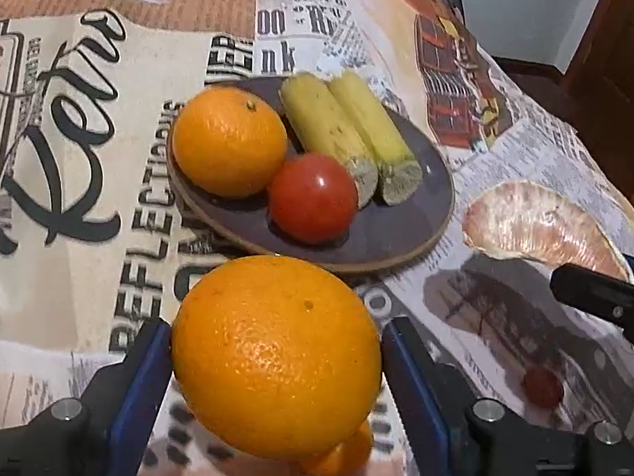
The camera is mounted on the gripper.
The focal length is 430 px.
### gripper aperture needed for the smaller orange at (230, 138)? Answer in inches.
roughly 2.5 inches

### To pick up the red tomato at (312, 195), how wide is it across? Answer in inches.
roughly 1.9 inches

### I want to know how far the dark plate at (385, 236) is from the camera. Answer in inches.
roughly 9.9 inches

